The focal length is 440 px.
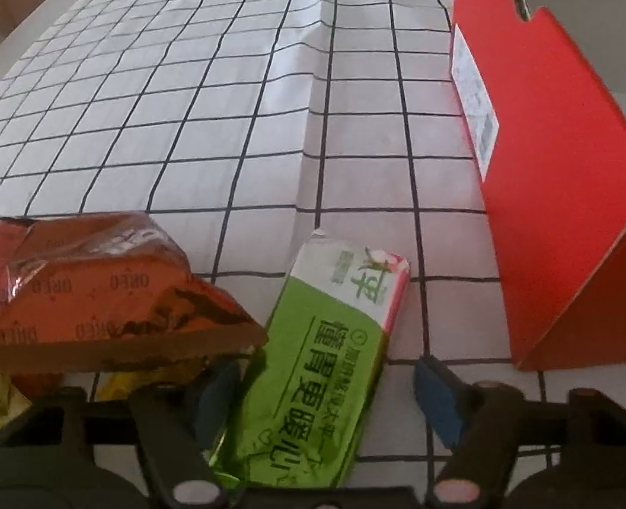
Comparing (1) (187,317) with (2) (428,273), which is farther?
(2) (428,273)

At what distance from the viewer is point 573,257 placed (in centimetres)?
10.9

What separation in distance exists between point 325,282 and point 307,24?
246 mm

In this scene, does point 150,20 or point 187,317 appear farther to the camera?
point 150,20

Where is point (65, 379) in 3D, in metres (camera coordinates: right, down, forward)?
(-0.111, 0.055, 0.170)

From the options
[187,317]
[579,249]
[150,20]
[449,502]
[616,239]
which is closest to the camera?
[449,502]

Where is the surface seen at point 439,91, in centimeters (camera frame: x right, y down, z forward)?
(8.0, -10.4, 26.0)

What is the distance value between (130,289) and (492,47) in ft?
0.57

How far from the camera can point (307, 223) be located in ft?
0.68

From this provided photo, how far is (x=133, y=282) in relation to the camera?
0.12 m

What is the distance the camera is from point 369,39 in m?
0.30

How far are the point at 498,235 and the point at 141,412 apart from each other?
16.0 cm

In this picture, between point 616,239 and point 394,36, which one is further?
point 394,36

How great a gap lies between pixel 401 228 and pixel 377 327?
6.3 centimetres

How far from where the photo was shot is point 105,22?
1.291 ft

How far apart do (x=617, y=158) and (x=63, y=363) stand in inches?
6.02

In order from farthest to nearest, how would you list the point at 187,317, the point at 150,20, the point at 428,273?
the point at 150,20
the point at 428,273
the point at 187,317

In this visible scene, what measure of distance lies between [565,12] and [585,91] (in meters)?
0.18

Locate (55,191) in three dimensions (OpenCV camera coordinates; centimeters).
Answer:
(-16.3, -4.0, 24.4)

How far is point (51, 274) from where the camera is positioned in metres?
0.11

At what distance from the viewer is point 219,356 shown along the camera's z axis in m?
0.14

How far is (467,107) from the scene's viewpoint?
0.23 m

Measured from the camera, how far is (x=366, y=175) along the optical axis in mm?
223
